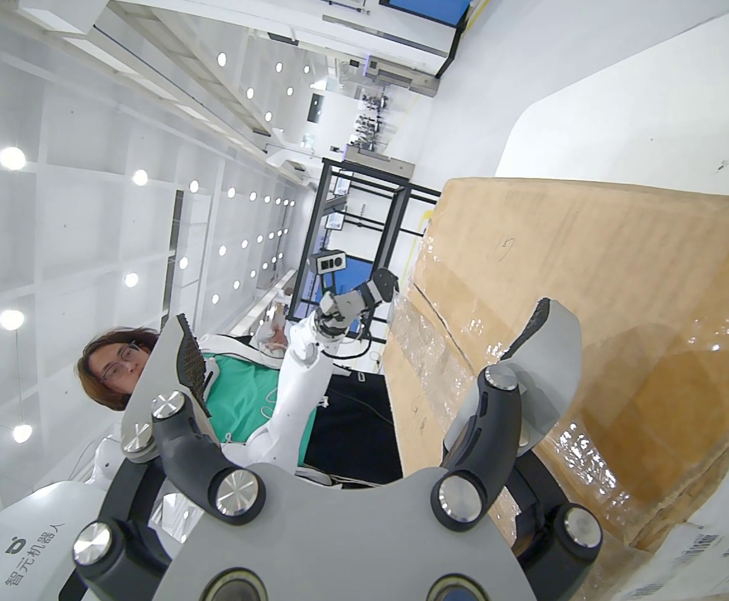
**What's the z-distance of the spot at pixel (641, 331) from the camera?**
0.10 m

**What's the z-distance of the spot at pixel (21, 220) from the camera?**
2.60 m

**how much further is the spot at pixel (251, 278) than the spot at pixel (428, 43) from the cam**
3.30 m

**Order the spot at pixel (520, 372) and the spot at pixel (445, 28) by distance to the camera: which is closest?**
the spot at pixel (520, 372)

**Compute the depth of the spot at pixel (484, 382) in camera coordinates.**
0.08 m

